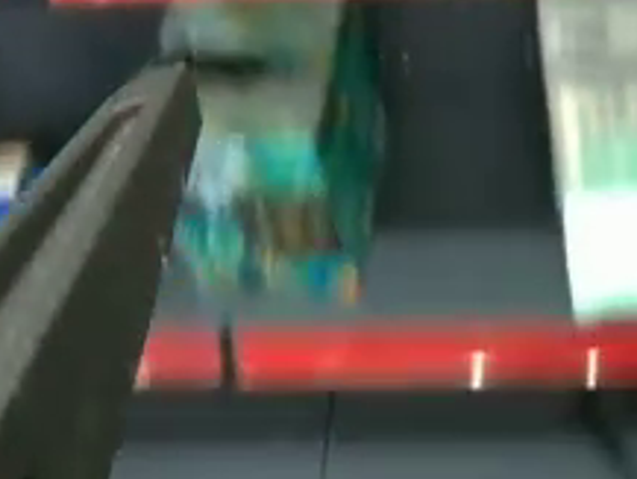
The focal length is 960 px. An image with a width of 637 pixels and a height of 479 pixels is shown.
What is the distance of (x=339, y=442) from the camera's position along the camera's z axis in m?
1.041

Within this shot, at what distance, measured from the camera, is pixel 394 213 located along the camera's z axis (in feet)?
2.626

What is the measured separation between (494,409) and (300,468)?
20.8 centimetres

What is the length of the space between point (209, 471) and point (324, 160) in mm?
486

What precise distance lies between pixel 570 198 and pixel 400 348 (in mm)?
171

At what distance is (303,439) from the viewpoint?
1.050m

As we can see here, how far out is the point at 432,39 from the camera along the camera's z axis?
0.853m

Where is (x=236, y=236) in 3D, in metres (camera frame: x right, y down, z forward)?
(-0.056, -0.003, 0.724)

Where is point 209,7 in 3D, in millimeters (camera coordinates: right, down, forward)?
(-76, -167, 710)

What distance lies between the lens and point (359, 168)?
750 mm

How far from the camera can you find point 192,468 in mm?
1045

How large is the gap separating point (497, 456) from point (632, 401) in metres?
0.159

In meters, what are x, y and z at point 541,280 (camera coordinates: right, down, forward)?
(0.174, 0.033, 0.740)

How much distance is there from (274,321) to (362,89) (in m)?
0.190

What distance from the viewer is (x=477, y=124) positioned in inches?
33.16

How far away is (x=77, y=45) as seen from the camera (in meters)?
0.860

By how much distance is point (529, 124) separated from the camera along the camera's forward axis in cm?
83.4
